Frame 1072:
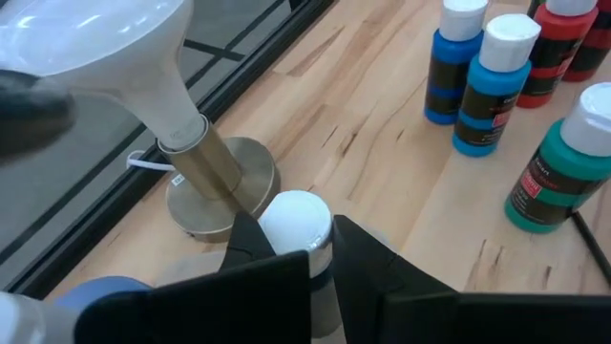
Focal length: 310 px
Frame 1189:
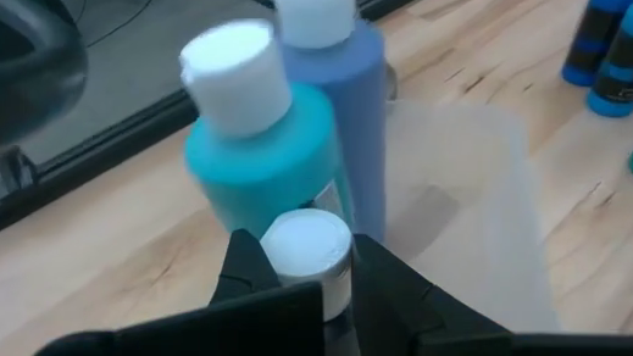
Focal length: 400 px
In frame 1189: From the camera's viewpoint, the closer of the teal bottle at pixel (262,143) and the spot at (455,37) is the teal bottle at pixel (262,143).
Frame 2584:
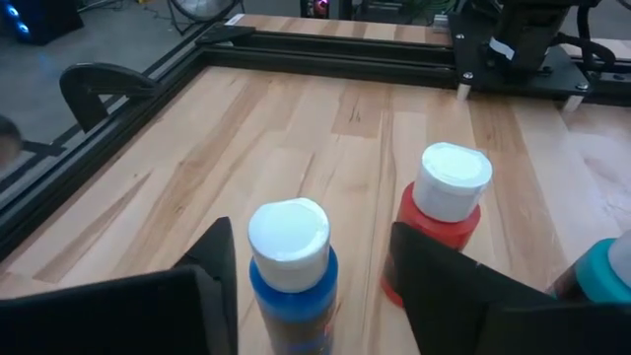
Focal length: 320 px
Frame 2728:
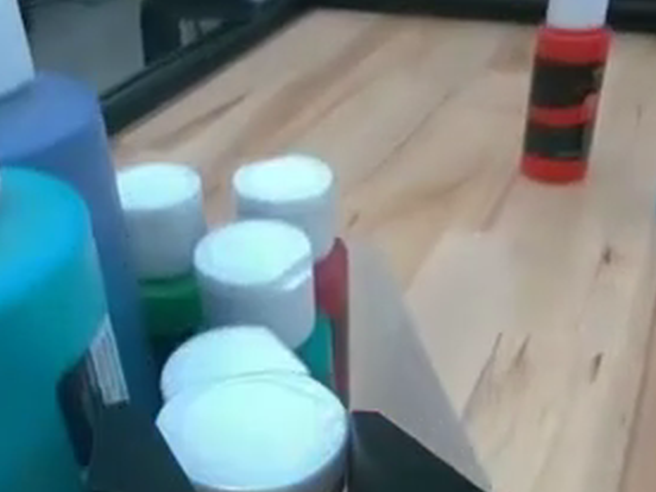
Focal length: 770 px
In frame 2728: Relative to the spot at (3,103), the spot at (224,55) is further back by 17.5 inches.
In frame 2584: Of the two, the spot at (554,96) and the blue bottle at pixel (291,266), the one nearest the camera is the blue bottle at pixel (291,266).
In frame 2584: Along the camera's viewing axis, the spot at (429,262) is 3.2 inches out.
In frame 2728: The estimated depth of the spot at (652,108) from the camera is 19.2 inches.
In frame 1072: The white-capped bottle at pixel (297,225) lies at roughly 4.0 inches from the camera.
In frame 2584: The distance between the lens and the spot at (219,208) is 9.4 inches.
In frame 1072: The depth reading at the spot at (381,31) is 14.4 inches.
